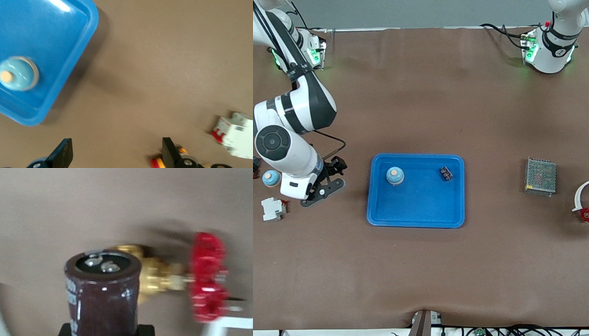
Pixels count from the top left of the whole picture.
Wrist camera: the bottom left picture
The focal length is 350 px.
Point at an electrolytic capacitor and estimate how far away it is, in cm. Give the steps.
Position in the image: (101, 332)
Opposite edges: (71, 332), (136, 332)
Size in pixels = 136 − 71 = 65 px
Physical size ≈ 2.6 cm
Depth = focal length × physical size / size in pixels = 350 × 2.6 / 65 = 14.0 cm
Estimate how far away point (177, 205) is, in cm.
21.8
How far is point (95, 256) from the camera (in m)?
0.148
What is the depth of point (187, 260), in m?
0.226
